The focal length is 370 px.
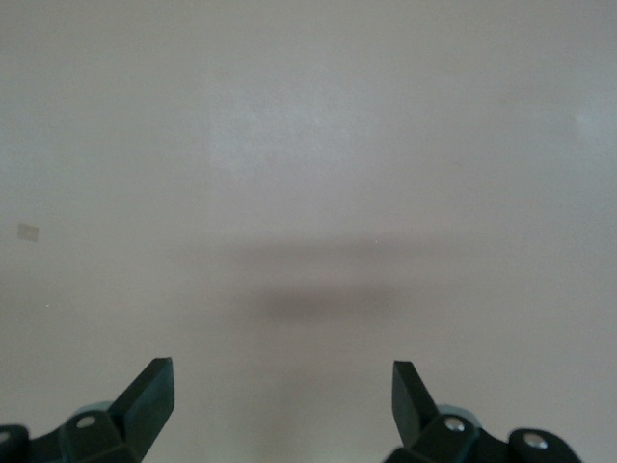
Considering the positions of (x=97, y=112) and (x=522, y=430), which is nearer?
(x=522, y=430)

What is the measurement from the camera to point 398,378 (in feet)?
0.448

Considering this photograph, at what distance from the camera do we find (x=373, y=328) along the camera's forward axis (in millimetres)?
592

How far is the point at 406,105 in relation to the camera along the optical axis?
546mm

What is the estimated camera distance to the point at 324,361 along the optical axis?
0.598 meters

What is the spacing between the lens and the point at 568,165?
0.563m

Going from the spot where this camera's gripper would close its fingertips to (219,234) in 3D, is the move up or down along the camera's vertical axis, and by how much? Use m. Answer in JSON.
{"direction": "up", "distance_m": 0.057}

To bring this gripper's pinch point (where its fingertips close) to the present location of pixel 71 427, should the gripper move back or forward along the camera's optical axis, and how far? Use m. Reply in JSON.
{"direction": "back", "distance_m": 0.062}

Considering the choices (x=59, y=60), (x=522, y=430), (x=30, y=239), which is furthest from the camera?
(x=30, y=239)

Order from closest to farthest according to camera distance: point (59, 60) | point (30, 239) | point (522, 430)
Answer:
point (522, 430)
point (59, 60)
point (30, 239)

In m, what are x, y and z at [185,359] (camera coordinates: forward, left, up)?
(0.592, 0.200, -0.201)

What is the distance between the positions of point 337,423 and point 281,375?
0.416 ft

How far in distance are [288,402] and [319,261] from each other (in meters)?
0.240

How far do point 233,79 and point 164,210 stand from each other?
219mm

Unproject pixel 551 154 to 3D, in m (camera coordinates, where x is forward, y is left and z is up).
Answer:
(0.560, -0.365, 0.118)

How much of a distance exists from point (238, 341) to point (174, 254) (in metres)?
0.170

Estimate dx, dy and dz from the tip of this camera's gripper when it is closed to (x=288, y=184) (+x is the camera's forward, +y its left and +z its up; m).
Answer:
(0.395, 0.022, 0.132)

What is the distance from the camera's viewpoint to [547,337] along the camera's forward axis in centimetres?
59.9

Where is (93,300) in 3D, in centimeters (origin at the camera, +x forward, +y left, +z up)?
(57.7, 33.8, -10.5)

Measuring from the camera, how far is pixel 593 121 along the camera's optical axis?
1.818 feet

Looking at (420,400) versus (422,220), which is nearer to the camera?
(420,400)

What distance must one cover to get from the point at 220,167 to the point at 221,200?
49 millimetres

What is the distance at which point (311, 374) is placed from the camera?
0.600 meters

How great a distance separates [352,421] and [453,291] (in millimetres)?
269

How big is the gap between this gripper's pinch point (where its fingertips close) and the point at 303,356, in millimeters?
454

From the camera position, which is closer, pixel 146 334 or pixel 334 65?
pixel 334 65

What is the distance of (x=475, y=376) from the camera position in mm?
605
